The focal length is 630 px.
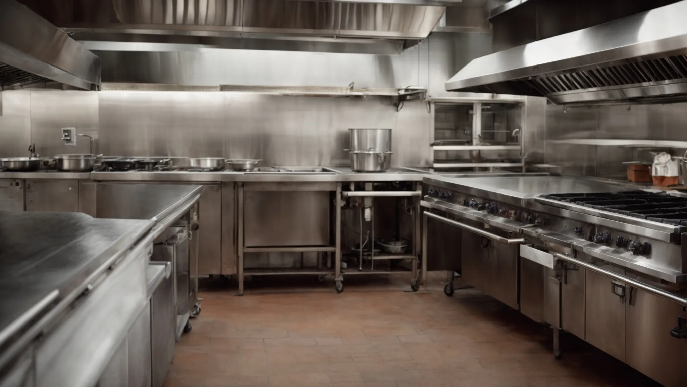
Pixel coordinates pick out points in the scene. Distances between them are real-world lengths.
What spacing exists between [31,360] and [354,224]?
481cm

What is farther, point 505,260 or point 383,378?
point 505,260

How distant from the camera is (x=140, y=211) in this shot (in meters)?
2.98

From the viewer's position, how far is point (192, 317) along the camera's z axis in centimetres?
430

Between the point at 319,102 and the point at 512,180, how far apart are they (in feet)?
6.91

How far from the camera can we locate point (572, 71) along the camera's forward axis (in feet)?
11.9

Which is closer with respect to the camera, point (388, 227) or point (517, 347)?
point (517, 347)

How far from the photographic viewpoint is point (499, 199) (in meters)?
3.83

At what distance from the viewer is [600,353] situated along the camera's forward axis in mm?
3621

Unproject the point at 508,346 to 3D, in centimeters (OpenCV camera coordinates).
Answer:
(98, 91, 376)

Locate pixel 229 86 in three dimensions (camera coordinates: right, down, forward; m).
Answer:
(-1.00, -0.94, 5.56)

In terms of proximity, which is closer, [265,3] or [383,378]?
[383,378]

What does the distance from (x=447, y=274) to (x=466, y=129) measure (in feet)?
5.56

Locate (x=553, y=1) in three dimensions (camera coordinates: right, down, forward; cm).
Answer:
(133, -121, 399)

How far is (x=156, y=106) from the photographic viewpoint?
5.89 m

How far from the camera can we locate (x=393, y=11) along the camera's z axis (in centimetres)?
538

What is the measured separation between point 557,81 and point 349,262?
252 centimetres

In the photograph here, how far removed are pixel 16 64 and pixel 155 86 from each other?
3.48m

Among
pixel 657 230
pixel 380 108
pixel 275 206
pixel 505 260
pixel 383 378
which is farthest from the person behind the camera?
pixel 380 108

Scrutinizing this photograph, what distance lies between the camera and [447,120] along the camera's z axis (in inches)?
241

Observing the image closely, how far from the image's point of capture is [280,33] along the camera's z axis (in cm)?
546

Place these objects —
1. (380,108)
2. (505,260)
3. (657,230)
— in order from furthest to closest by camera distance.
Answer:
(380,108)
(505,260)
(657,230)

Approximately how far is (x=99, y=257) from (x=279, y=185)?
3.34 m
